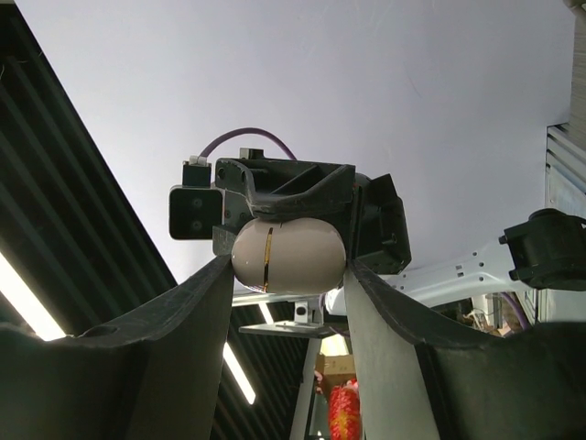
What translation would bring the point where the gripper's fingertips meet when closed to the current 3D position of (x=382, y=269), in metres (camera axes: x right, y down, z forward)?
(0.090, 0.031, 0.208)

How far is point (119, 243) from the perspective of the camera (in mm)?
2192

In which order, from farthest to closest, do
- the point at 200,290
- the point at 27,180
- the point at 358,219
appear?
the point at 27,180 > the point at 358,219 > the point at 200,290

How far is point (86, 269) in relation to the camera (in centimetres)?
196.9

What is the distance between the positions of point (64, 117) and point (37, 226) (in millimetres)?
649

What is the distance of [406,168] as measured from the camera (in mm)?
727

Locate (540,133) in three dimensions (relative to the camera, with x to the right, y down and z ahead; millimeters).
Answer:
(450, -157, 648)

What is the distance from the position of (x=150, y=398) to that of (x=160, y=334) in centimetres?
1.1

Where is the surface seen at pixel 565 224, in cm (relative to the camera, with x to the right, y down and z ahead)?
(31.0, 0.5, 40.6)

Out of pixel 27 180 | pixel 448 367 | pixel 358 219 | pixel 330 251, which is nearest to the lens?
pixel 448 367

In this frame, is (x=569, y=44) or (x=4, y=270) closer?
(x=569, y=44)

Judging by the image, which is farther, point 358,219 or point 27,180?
point 27,180

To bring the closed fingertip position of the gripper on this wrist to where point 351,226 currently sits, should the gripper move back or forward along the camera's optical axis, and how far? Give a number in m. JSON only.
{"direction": "forward", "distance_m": 0.068}

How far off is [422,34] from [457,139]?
203 mm

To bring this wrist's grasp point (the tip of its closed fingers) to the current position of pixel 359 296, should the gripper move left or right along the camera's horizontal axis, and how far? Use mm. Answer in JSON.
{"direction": "right", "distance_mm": 22}

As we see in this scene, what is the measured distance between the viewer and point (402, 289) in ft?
1.71

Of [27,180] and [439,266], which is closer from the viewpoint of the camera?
[439,266]

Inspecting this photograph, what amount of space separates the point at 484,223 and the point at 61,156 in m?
2.10

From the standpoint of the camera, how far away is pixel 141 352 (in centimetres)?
6.0

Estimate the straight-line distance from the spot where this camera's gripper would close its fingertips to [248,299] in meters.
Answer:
0.82

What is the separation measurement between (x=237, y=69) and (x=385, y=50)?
10.78 inches

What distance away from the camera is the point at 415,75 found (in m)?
0.64

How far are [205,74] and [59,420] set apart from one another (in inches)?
28.77

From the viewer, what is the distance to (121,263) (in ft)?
7.30

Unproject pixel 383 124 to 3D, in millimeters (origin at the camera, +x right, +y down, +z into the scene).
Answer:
(171, -183, 689)

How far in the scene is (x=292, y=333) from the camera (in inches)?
31.62

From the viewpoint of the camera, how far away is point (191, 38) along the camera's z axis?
66.2 centimetres
